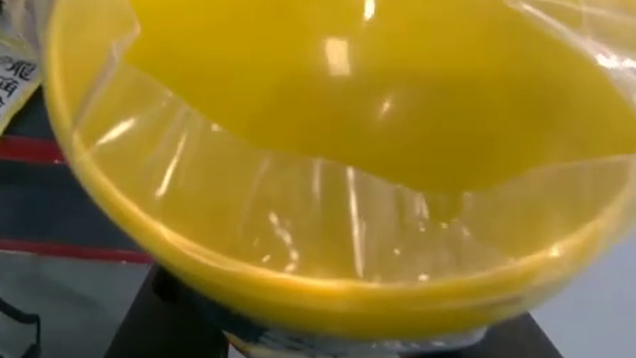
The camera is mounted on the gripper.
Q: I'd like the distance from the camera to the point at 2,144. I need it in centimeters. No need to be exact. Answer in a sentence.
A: Looking through the camera, the point at 2,144 is about 68 cm away.
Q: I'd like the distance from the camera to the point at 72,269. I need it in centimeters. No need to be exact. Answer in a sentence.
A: Looking through the camera, the point at 72,269 is about 106 cm away.
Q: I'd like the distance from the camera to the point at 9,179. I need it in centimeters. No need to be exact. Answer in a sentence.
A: Looking through the camera, the point at 9,179 is about 102 cm away.
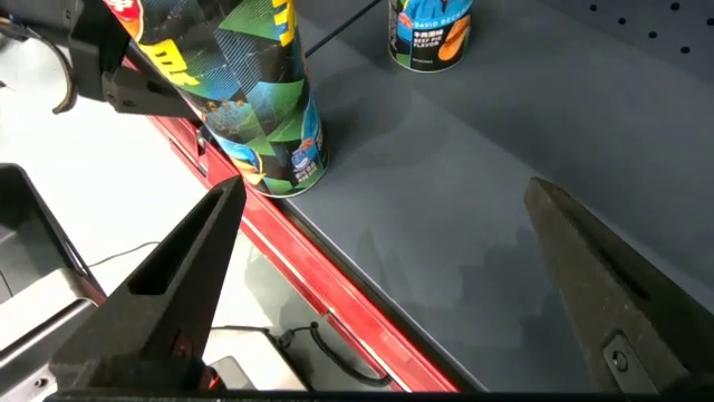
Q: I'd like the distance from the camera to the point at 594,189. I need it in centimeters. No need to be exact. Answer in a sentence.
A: Looking through the camera, the point at 594,189 is about 24 cm away.
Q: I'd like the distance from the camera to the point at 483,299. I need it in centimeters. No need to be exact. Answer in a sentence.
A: Looking through the camera, the point at 483,299 is about 22 cm away.
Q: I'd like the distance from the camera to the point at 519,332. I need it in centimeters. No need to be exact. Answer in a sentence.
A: Looking through the camera, the point at 519,332 is about 21 cm away.
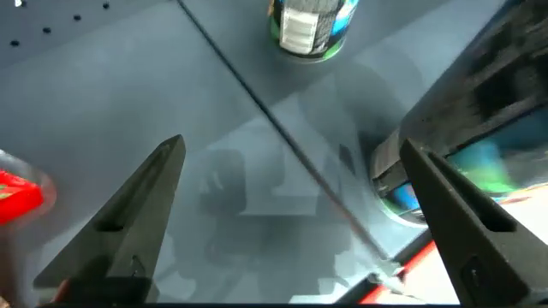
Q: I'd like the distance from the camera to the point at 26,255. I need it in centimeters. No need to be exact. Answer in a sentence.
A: Looking through the camera, the point at 26,255 is about 18 cm away.
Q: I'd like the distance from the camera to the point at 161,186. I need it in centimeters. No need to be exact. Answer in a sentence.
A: Looking through the camera, the point at 161,186 is about 10 cm away.
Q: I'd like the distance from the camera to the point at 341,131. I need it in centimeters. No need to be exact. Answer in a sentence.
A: Looking through the camera, the point at 341,131 is about 21 cm away.
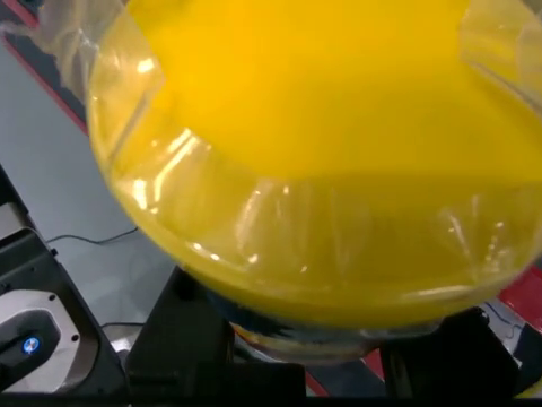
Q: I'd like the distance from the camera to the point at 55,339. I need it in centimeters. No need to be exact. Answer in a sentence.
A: Looking through the camera, the point at 55,339 is about 41 cm away.
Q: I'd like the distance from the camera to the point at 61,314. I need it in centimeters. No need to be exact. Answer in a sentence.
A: Looking through the camera, the point at 61,314 is about 42 cm away.
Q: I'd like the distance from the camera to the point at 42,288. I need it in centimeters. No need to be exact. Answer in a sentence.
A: Looking through the camera, the point at 42,288 is about 43 cm away.
